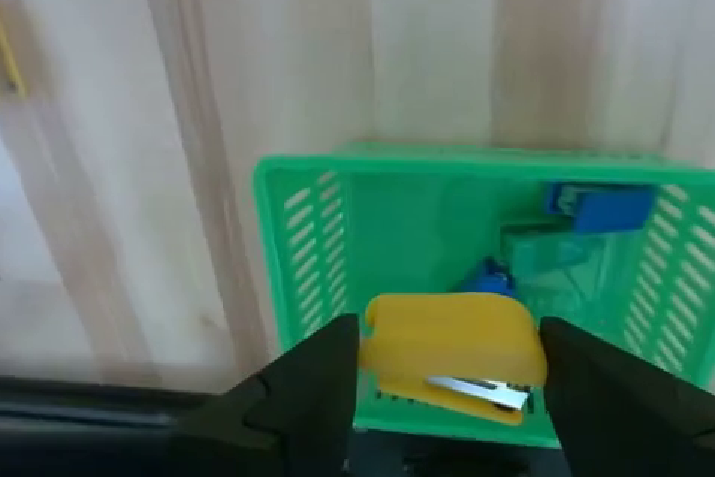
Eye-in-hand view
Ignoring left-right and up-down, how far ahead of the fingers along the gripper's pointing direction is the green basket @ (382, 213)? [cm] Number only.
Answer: 10.5
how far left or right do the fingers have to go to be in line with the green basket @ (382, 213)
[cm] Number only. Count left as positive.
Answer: 2.0
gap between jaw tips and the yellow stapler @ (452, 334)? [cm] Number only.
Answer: 1.8
